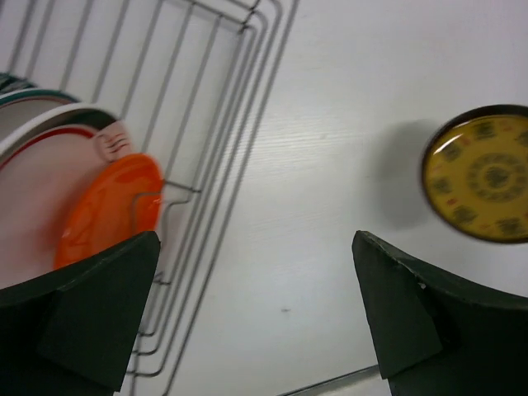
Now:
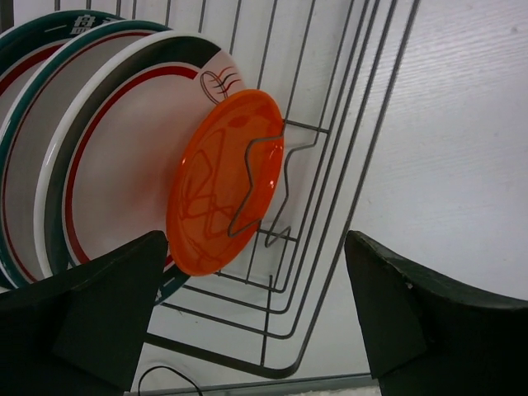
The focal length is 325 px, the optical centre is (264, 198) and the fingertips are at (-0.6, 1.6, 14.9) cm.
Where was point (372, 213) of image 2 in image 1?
[231, 261]
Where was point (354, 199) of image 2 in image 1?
[215, 250]
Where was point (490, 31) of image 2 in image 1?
[310, 135]
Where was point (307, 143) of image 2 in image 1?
[182, 199]
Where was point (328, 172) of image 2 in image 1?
[198, 225]
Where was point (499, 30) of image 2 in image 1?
[315, 135]
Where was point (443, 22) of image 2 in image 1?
[281, 124]
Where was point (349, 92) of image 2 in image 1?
[216, 164]
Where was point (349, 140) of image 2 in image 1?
[215, 200]
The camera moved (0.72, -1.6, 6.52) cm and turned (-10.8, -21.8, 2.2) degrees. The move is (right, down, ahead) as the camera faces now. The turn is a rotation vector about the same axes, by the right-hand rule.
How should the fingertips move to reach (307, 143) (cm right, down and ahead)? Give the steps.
Same point in image 1: (182, 199)
Lens distortion: small
Without the rotation = (182, 199) rotated by (10.8, 21.8, -2.2) degrees = (307, 138)
Shift in y = 138 - 143 = -5 px, too small to triangulate
Depth ~ 30.0 cm
Right of the camera = (x - centre x) * depth / focal length = (307 - 264) * 30.0 / 325 = 4.0 cm
Down from the camera = (y - centre y) * depth / focal length = (143 - 198) * 30.0 / 325 = -5.1 cm
From the fingertips = (right, down, depth) - fingertips = (4.0, -5.1, 30.0) - (-0.6, 1.6, 14.9) = (4.6, -6.7, 15.1) cm
Between the fingers? no
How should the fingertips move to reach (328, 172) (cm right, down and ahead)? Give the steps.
Same point in image 1: (198, 225)
Lens distortion: small
Without the rotation = (198, 225) rotated by (10.8, 21.8, -2.2) degrees = (323, 163)
Shift in y = 163 - 172 = -9 px, too small to triangulate
Depth ~ 30.7 cm
Right of the camera = (x - centre x) * depth / focal length = (328 - 264) * 30.7 / 325 = 6.0 cm
Down from the camera = (y - centre y) * depth / focal length = (172 - 198) * 30.7 / 325 = -2.5 cm
From the fingertips = (right, down, depth) - fingertips = (6.0, -2.5, 30.7) - (-0.6, 1.6, 14.9) = (6.6, -4.1, 15.8) cm
Between the fingers? no
